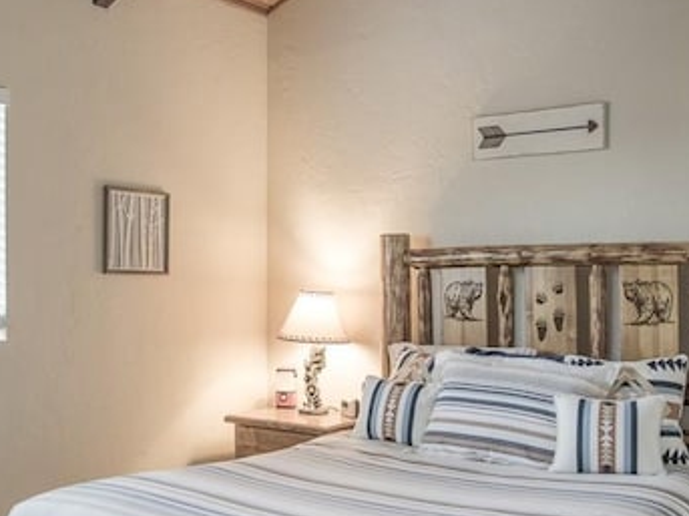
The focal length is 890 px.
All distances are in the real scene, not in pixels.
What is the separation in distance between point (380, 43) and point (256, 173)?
89 cm

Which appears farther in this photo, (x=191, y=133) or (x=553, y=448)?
(x=191, y=133)

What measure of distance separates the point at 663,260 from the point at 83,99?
2.34m

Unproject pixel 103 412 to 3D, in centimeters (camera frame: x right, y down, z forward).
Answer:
(-102, 65, 368)

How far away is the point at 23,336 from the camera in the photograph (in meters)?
3.35

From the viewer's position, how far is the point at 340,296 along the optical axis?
435 centimetres

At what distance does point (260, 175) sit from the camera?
4.56 metres

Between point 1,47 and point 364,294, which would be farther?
point 364,294

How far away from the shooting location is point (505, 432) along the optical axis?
9.97 ft

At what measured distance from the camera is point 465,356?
347cm

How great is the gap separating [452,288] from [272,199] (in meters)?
1.15

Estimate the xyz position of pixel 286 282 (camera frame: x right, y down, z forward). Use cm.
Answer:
(-30, 12, 454)

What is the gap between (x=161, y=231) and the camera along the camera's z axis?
12.9 ft

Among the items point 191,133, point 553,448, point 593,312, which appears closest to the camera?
point 553,448

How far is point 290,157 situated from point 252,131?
23 cm

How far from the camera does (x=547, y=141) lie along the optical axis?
147 inches

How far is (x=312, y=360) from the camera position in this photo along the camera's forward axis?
4.22 meters

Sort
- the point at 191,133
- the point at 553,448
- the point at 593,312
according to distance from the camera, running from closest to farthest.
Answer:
the point at 553,448 → the point at 593,312 → the point at 191,133

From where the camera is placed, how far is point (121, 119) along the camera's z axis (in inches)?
149

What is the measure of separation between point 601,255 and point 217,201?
1.79 metres

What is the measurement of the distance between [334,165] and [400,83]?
51cm

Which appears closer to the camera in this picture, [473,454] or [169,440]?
[473,454]

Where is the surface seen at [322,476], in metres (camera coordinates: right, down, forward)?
(-0.07, 0.68, 2.74)
